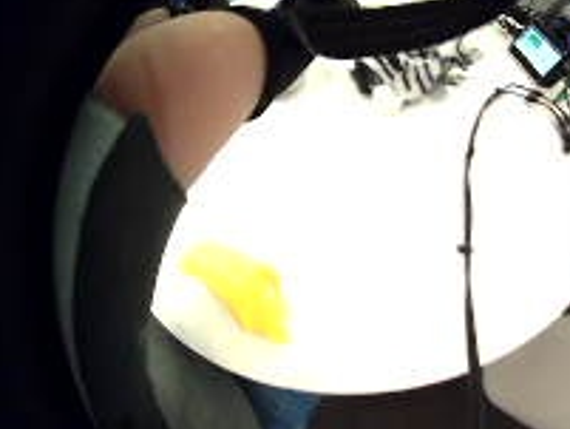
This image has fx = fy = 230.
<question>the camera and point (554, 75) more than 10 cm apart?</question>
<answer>Yes.</answer>
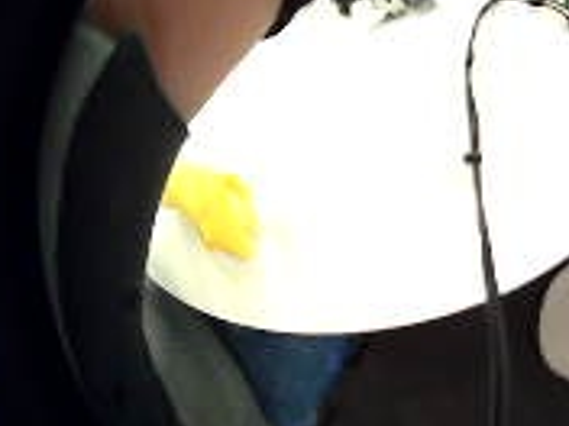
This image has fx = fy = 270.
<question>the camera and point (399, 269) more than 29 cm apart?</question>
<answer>No.</answer>
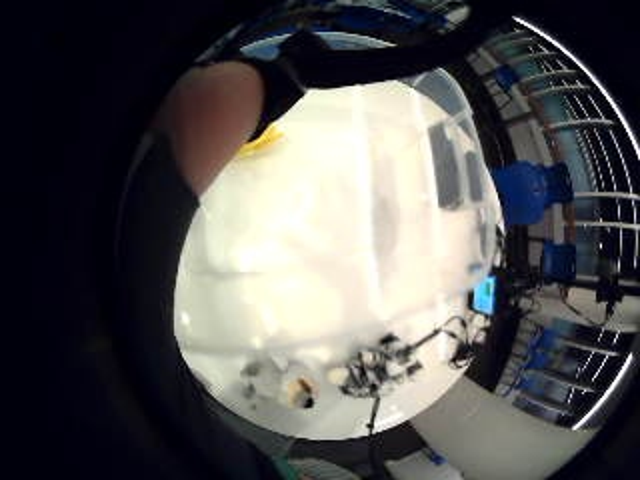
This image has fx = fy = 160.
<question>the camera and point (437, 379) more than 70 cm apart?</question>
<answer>No.</answer>
